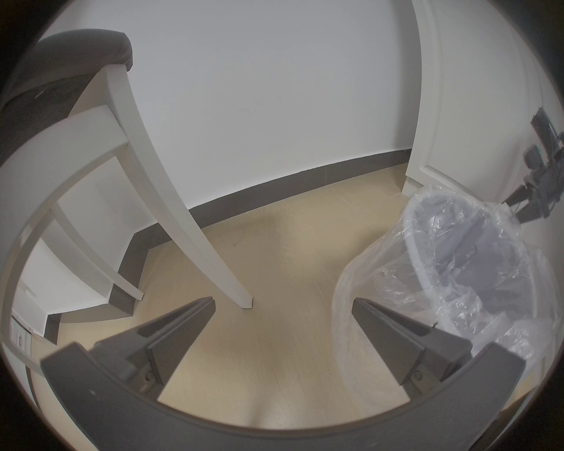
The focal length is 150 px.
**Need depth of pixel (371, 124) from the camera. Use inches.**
~20.3 inches

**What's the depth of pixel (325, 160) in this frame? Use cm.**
~56.5 centimeters

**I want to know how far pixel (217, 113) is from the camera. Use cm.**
~34.5 centimeters

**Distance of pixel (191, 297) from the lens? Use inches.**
~13.7 inches

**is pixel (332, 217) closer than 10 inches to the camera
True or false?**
false

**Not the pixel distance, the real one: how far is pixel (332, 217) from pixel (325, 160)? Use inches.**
~9.5 inches

